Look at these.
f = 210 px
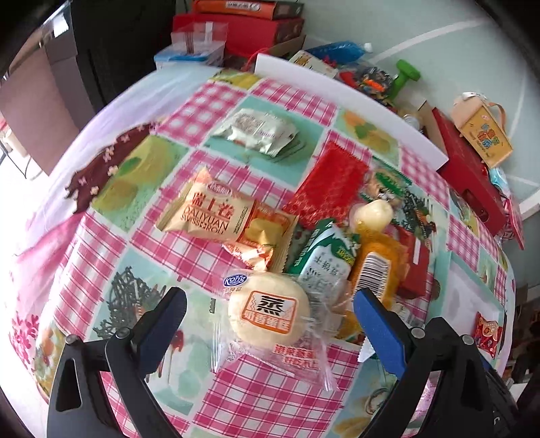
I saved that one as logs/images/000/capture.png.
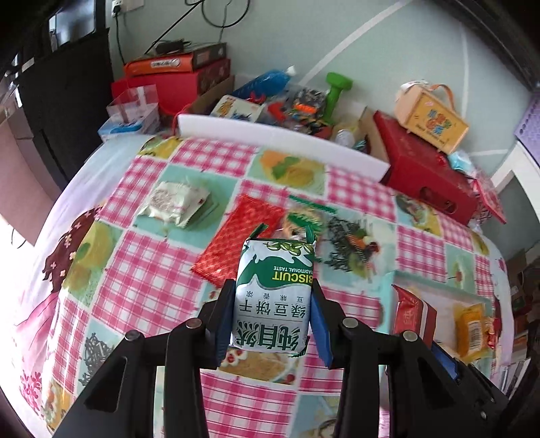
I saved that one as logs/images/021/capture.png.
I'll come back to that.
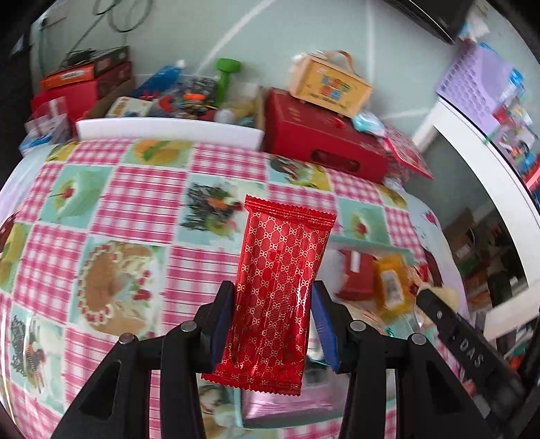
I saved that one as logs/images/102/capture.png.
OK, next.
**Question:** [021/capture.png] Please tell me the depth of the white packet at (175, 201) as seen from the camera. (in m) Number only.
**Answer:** 0.235

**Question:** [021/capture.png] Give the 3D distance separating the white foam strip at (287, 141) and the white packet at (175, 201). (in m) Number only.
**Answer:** 0.211

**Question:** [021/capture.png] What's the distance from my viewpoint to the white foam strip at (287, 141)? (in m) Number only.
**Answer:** 0.332

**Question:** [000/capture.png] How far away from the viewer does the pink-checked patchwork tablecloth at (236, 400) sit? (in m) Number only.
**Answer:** 0.131

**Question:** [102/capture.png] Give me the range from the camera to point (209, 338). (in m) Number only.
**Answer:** 0.066

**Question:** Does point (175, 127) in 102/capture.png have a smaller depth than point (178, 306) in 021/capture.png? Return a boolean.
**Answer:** False

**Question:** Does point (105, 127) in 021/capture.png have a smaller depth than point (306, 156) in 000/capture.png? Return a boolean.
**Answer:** False

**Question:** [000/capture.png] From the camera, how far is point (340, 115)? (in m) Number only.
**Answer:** 0.267

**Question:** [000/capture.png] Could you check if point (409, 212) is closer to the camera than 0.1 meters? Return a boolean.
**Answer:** False

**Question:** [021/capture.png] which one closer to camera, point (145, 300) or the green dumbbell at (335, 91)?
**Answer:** point (145, 300)

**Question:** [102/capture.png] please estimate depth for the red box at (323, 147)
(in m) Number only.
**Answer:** 0.466

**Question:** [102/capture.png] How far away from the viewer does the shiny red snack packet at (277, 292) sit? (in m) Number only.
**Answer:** 0.107

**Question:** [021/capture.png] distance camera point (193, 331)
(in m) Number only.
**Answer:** 0.071

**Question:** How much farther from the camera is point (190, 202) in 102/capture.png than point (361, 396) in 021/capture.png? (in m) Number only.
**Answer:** 0.240

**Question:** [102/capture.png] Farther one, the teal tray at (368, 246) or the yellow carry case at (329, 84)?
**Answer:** yellow carry case

